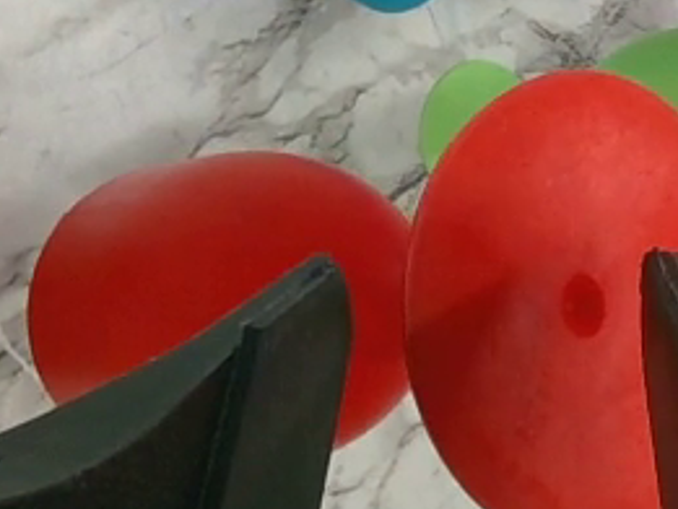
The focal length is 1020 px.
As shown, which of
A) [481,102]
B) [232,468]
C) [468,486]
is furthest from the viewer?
[481,102]

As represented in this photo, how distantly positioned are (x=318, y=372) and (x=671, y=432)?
4.3 cm

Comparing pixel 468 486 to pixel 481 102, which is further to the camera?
pixel 481 102

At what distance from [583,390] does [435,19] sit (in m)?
0.34

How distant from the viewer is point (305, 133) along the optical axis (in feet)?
1.44

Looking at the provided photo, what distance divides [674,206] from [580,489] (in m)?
0.05

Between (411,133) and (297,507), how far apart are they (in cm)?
35.9

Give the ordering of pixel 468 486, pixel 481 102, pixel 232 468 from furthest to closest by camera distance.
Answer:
pixel 481 102 > pixel 468 486 > pixel 232 468

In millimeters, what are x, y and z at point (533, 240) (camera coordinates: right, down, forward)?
(30, -2, 155)

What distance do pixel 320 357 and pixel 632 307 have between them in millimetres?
60

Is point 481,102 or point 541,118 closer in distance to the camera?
point 541,118

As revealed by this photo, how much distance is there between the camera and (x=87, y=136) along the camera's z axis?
15.43 inches

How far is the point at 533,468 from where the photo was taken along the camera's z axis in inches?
6.01

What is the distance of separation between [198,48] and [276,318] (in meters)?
0.31

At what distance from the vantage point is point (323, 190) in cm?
24.6

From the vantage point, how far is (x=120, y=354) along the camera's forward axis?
0.24m

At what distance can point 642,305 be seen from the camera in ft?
0.48

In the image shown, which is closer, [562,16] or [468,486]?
[468,486]

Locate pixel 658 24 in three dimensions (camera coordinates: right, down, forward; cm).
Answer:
(18.1, -13.1, 55.4)

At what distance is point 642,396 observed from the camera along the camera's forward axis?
164 mm

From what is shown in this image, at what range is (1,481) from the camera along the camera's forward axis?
7.6 centimetres

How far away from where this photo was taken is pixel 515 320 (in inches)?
6.00

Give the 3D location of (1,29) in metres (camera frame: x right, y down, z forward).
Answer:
(-0.115, -0.078, 0.373)
